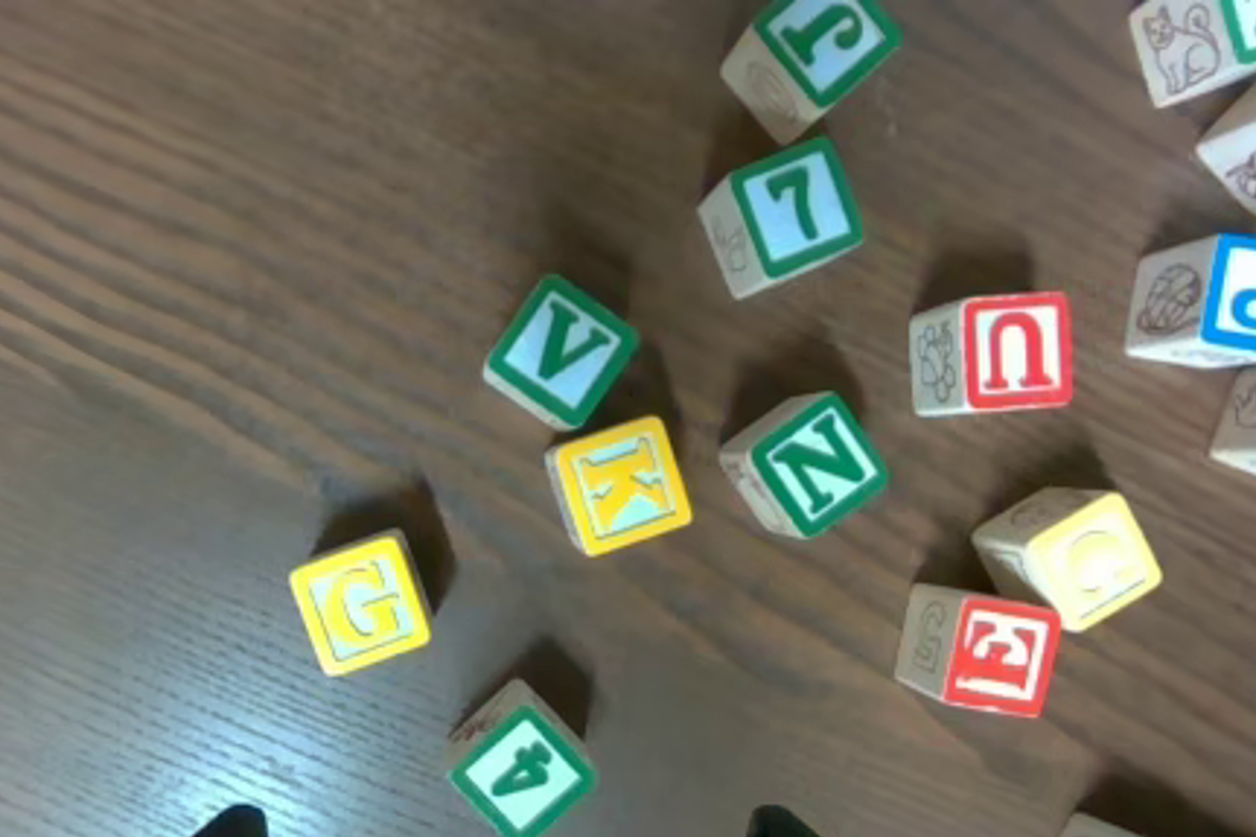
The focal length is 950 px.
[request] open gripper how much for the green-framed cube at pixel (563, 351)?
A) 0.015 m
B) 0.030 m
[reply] B)
